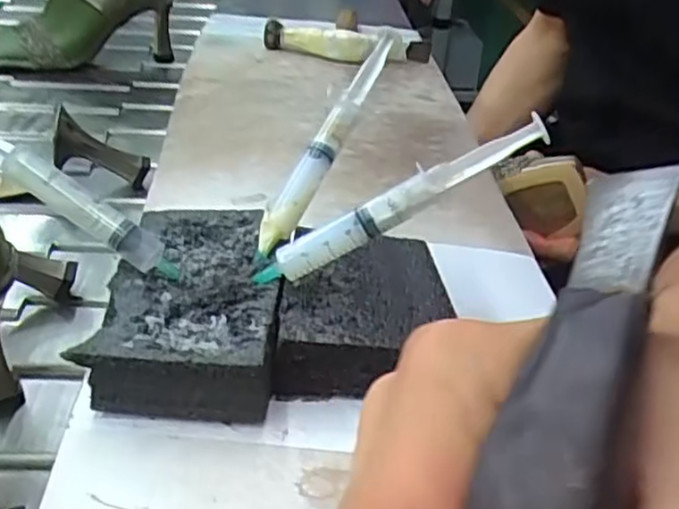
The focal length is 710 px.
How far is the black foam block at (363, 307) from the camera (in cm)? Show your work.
Endpoints: (278, 314), (456, 314)
Actual span: about 8.9 cm
Span in pixels = 456 - 278 = 178 px
Depth = focal length * actual span / span in pixels = 710 * 8.9 / 178 = 35.5 cm
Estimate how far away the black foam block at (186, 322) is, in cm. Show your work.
Endpoints: (62, 353), (272, 352)
Actual span: about 10.3 cm
Span in pixels = sqrt((272 - 62)^2 + (353 - 352)^2) = 210 px
Depth = focal length * actual span / span in pixels = 710 * 10.3 / 210 = 34.8 cm
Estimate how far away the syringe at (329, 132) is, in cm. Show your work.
Endpoints: (396, 33), (257, 256)
Actual span: about 14.1 cm
Span in pixels = sqrt((396 - 257)^2 + (256 - 33)^2) = 263 px
Depth = focal length * actual span / span in pixels = 710 * 14.1 / 263 = 38.1 cm
